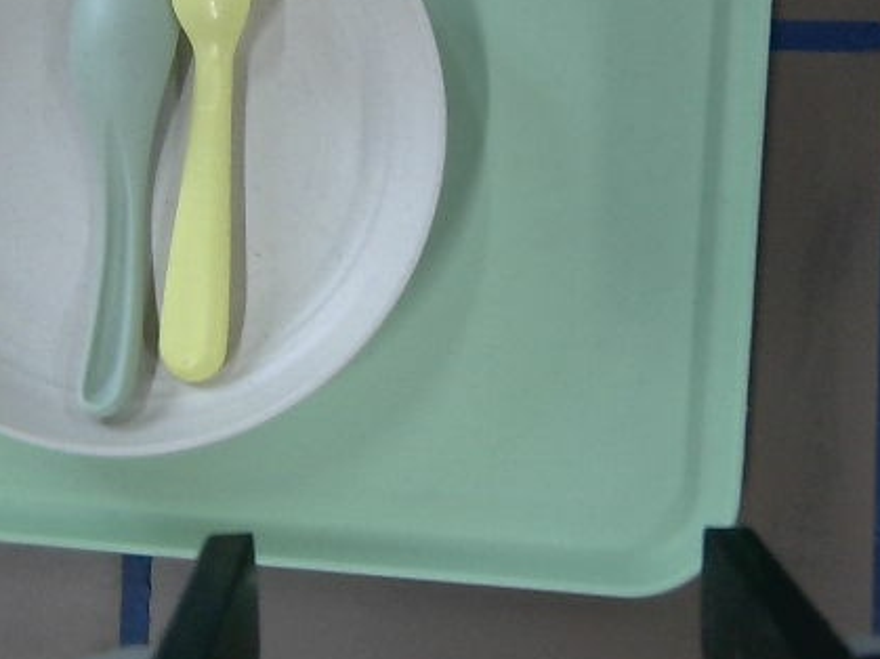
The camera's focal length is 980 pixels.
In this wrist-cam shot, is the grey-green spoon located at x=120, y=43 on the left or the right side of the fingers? left
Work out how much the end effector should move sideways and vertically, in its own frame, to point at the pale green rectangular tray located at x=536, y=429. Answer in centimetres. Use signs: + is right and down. [3.0, 2.5]
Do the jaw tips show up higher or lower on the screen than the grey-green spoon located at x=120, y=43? lower
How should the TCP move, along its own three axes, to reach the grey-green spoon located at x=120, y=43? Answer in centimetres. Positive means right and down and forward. [-10.1, -9.9, 15.3]
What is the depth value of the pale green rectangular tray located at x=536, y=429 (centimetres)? 31.5
